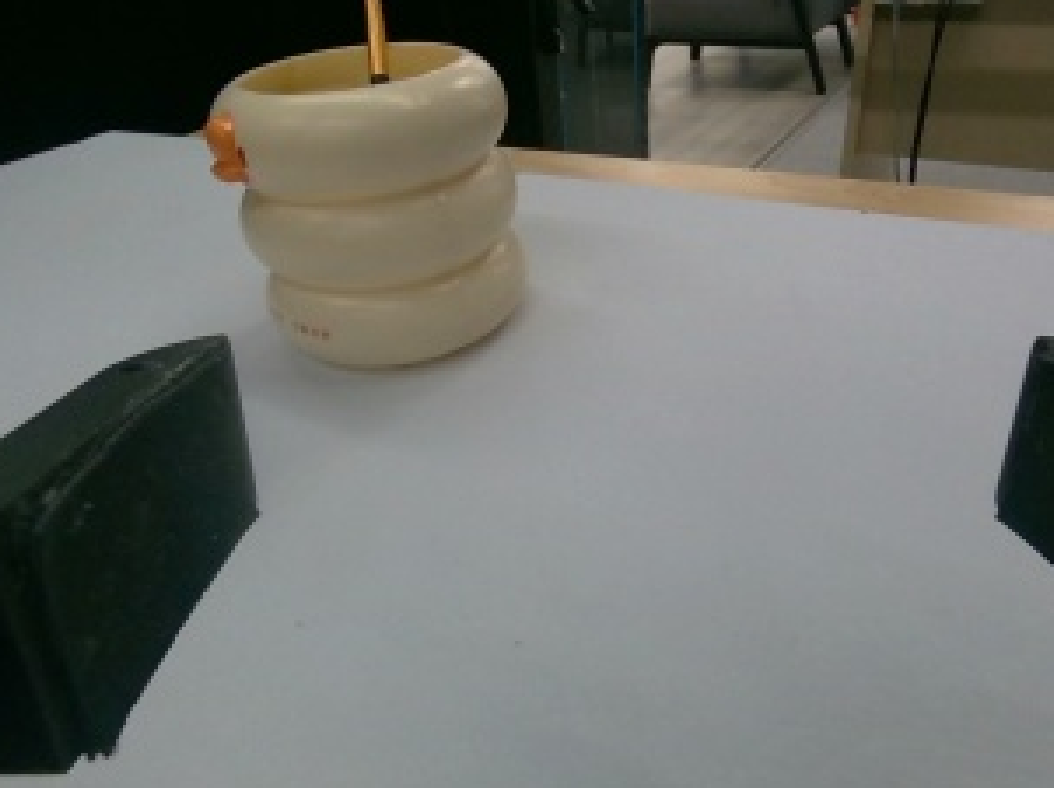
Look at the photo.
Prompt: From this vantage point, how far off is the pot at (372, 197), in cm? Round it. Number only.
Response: 25

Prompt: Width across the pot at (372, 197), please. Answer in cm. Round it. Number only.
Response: 9

